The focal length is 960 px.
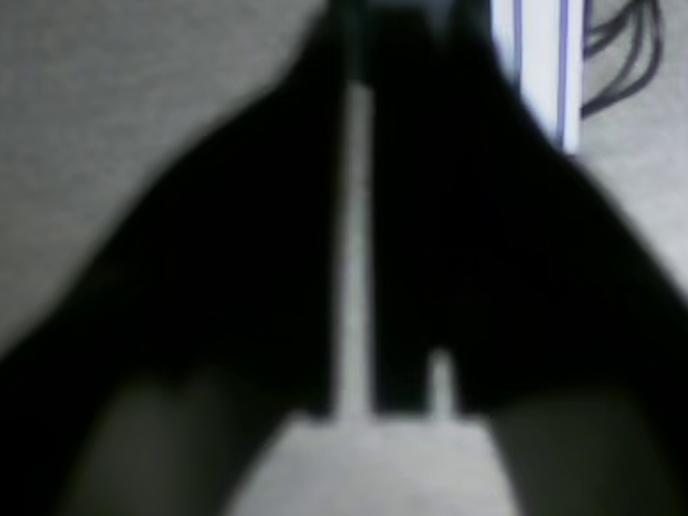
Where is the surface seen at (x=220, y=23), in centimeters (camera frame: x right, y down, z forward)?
(-8.3, -15.9, 64.4)

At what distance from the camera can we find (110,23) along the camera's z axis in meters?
0.642

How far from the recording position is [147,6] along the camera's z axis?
2.080ft

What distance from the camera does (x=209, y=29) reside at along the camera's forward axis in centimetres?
64.7

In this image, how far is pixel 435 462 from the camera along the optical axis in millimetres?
933

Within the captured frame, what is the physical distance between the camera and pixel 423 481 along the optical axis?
953mm

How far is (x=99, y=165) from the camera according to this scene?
722 millimetres

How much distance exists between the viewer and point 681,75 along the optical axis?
0.696 metres

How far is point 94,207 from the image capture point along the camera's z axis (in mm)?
749

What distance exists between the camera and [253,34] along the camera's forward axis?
650mm
